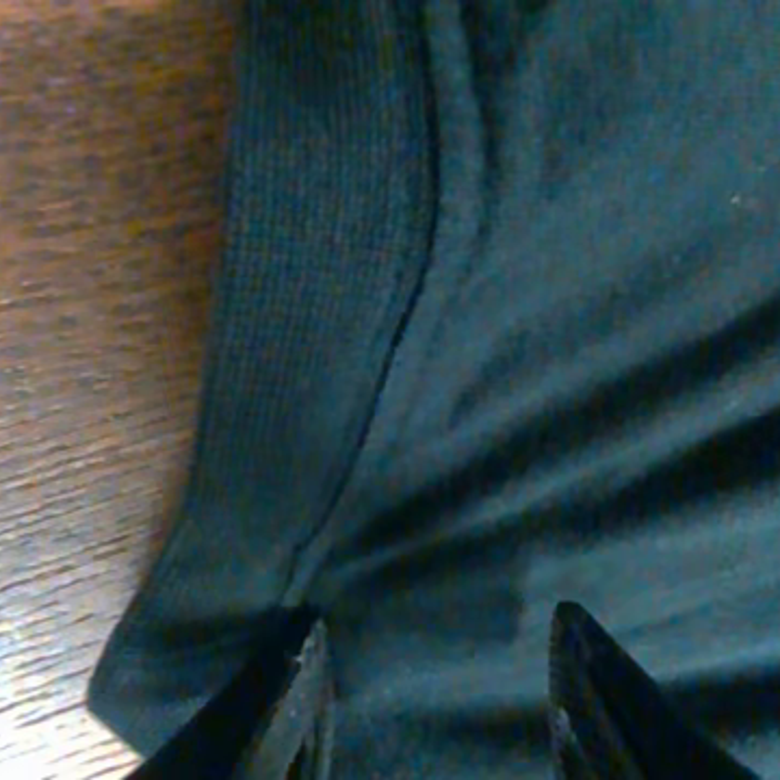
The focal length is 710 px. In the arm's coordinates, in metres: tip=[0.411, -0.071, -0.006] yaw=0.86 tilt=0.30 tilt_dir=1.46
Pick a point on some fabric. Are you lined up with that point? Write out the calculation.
Fabric: pixel (672, 345)
Where the gripper would land: (424, 614)
Error right in the picture ≈ 0.036 m
Error up in the picture ≈ 0.038 m
Picture right, in the arm's axes = (cos(yaw), sin(yaw)) = (cos(0.86), sin(0.86)) = (0.652, 0.758)
Picture up, in the arm's axes = (-sin(yaw), cos(yaw)) = (-0.758, 0.652)
Move = error right × picture right + error up × picture up = 0.036 × (0.652, 0.758) + 0.038 × (-0.758, 0.652) = (-0.005, 0.052) m
Goal = tip + move = (0.411, -0.071) + (-0.005, 0.052) = (0.406, -0.019) m
Length of the move = √((-0.005)² + 0.052²) = 0.052 m
Lined up (within 0.02 m)? 0.052 ≥ 0.02, so no
